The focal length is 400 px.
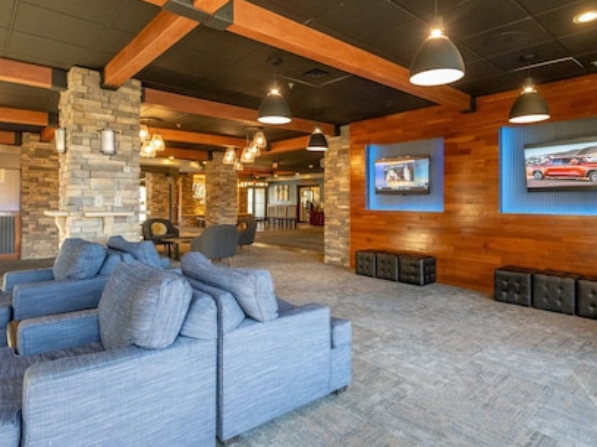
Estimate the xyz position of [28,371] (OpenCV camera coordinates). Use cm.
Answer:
(-109, 59, 167)

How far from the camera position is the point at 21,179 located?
9.27 meters

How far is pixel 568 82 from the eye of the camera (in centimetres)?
497

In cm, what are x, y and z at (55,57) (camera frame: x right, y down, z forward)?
(-273, -187, 435)

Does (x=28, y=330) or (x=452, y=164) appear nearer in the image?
(x=28, y=330)

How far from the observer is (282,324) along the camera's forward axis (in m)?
2.35

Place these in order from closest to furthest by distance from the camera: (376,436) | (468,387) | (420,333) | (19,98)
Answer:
1. (376,436)
2. (468,387)
3. (420,333)
4. (19,98)

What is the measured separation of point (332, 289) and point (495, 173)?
2962mm

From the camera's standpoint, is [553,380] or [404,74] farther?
[404,74]

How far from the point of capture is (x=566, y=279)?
4.70 m

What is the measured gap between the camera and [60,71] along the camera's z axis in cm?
477

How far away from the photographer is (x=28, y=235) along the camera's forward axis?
30.0 ft

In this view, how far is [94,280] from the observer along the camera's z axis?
330cm

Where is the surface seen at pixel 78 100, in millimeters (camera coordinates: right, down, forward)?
(-2622, -1481, 4651)

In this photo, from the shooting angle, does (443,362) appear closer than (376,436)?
No

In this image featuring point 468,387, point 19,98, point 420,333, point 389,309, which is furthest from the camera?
point 19,98

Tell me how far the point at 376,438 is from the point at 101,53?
4441mm

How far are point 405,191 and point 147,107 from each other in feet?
15.4

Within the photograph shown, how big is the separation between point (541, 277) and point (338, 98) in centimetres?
374

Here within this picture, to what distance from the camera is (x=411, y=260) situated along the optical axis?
20.8 feet

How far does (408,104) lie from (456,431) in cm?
524

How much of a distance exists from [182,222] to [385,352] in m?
16.6

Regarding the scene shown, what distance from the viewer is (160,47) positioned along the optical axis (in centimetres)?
352
